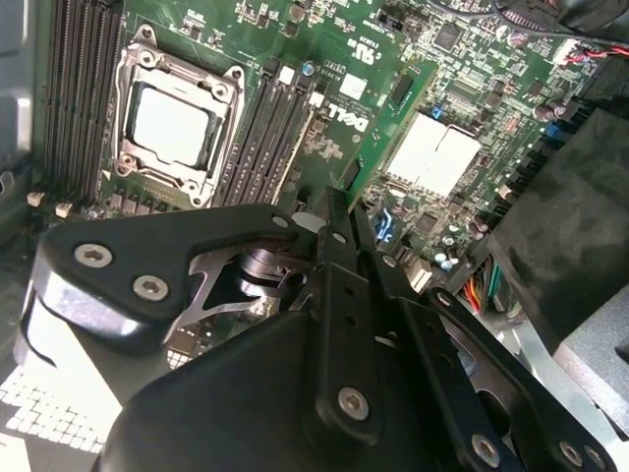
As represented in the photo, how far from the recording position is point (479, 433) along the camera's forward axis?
69 mm

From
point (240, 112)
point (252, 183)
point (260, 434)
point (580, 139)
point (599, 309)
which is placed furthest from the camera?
point (252, 183)

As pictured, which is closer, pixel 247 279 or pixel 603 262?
pixel 247 279

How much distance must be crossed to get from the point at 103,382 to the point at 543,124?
0.260m

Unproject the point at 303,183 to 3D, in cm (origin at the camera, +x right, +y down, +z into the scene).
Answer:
(-0.7, -3.4, 26.7)

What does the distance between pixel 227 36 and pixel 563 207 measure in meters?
0.205

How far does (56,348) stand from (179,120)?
19.7 centimetres

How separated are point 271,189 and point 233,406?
8.39 inches

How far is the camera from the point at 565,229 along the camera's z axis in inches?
7.47

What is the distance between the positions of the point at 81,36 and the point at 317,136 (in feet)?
0.498

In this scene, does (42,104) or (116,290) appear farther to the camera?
(42,104)

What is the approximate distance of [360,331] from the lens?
8.4cm

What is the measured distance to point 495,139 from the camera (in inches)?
9.51

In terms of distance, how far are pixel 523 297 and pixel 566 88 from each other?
0.410 feet

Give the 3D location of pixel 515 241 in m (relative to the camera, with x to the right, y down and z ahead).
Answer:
(0.116, 0.005, 0.222)

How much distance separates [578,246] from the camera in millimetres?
179

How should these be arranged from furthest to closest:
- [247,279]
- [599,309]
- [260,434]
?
[599,309]
[247,279]
[260,434]

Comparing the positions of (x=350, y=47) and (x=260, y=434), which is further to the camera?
(x=350, y=47)

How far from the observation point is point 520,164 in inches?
9.73

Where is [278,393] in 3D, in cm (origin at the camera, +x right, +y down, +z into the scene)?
(-0.6, 2.9, 6.9)

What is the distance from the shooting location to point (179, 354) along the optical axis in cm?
30.9

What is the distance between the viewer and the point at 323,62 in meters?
0.227

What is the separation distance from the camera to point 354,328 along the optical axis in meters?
0.084
